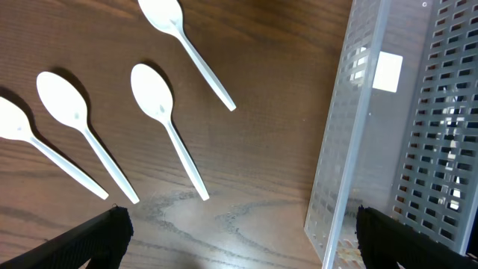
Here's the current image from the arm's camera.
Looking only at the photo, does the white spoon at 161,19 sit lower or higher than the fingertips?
higher

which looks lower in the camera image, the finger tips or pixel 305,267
pixel 305,267

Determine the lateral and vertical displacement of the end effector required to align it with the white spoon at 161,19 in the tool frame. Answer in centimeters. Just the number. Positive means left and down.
(+8.5, -7.0)

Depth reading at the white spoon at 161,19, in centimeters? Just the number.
26.2

